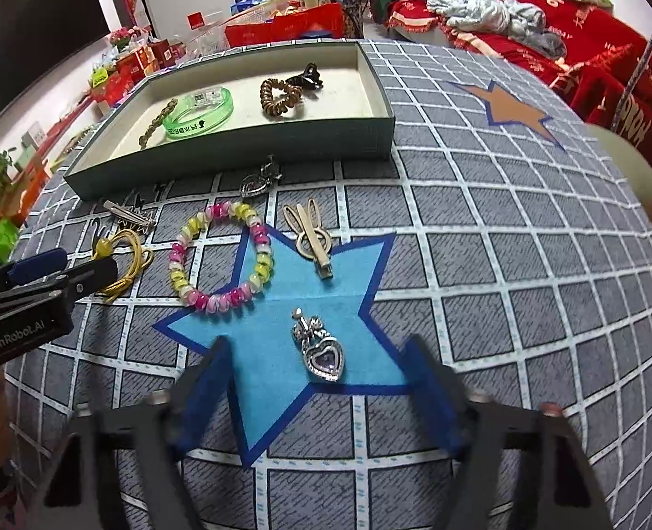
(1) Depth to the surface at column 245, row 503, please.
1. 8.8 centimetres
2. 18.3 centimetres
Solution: 1.
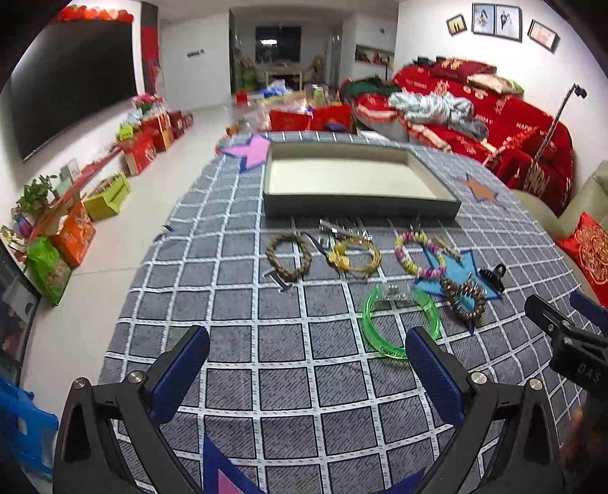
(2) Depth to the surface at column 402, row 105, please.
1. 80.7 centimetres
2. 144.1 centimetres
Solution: 2.
